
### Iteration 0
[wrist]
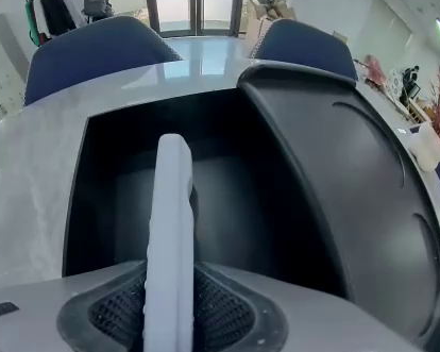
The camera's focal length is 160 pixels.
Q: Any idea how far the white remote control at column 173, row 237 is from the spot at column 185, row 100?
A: Just about 10 centimeters.

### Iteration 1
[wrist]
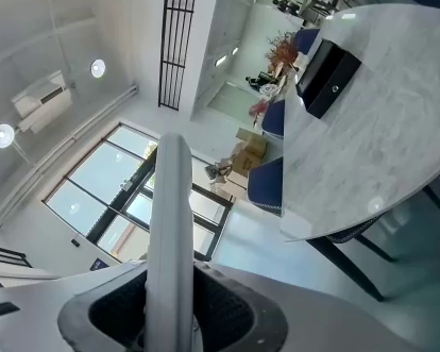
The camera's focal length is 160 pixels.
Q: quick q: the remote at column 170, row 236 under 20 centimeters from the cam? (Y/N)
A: Y
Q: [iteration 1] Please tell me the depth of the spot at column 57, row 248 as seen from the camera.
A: Close to 198 centimeters.
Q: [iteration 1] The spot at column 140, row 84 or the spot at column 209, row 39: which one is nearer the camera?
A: The spot at column 209, row 39 is closest.
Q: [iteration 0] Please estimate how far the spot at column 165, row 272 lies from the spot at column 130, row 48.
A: About 46 centimeters apart.
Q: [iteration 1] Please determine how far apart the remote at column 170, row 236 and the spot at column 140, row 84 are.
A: I get 600 centimeters.
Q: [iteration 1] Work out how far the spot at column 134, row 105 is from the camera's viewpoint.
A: It's about 467 centimeters away.
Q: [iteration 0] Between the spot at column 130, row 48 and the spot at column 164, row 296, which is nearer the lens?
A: Pretty sure it's the spot at column 164, row 296.
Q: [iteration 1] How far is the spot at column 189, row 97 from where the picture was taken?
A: It's roughly 462 centimeters from the lens.
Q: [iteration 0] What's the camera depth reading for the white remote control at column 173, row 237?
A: 8 centimeters from the camera.
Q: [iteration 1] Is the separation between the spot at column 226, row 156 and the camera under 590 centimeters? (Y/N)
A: Y
